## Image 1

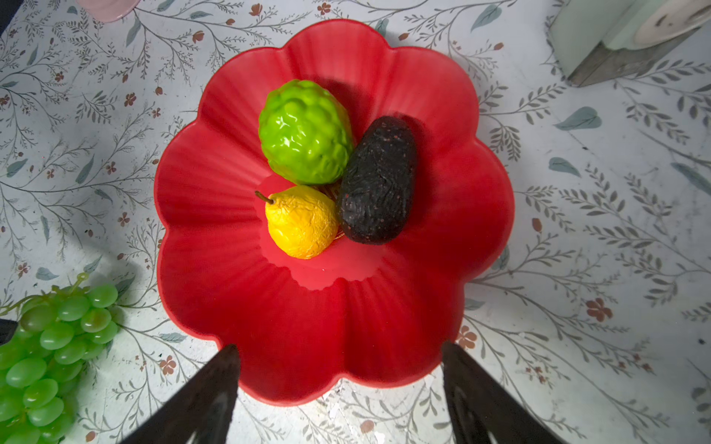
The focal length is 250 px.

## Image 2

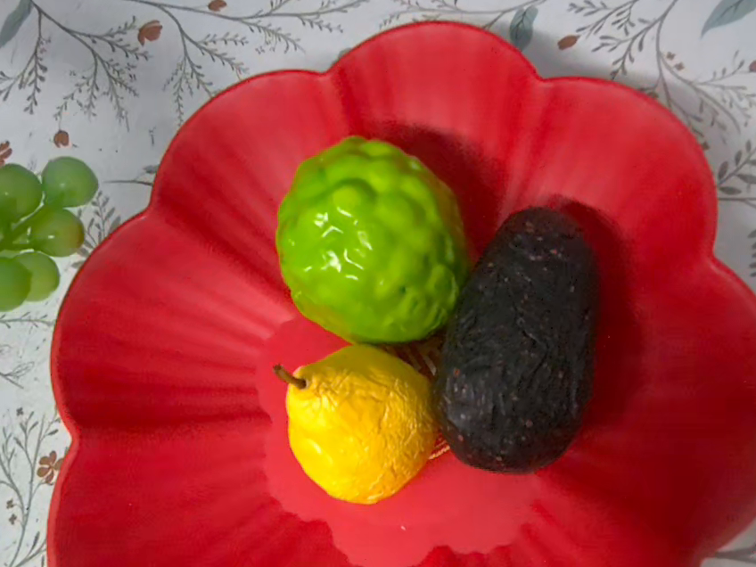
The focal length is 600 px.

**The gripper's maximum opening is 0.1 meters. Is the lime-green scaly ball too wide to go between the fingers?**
nope

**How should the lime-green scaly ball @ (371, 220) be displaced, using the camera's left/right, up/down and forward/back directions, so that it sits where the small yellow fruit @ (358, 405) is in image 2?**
0.004 meters left, 0.056 meters down, 0.000 meters forward

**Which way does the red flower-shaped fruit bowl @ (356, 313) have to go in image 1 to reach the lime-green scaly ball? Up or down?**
up

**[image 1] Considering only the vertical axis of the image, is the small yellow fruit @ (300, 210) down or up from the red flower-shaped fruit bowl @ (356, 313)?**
up

